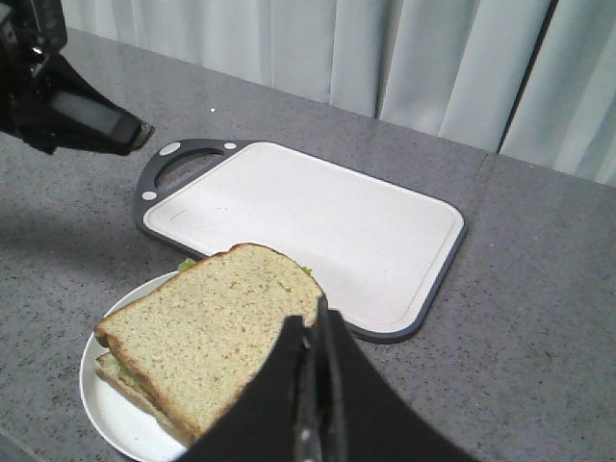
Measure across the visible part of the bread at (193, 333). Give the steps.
Physical size ≈ 13.9 cm
Edge pixels: (142, 386), (276, 251)
Size in the image = √((276 - 142)² + (386 - 251)²) = 190 px
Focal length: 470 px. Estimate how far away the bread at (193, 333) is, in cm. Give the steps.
Depth = focal length × physical size / size in the image = 470 × 13.9 / 190 = 34.4 cm
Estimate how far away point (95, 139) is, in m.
0.326
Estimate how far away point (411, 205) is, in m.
0.563
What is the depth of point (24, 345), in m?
0.373
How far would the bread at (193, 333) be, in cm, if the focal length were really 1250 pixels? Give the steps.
Depth = focal length × physical size / size in the image = 1250 × 13.9 / 190 = 91.4 cm
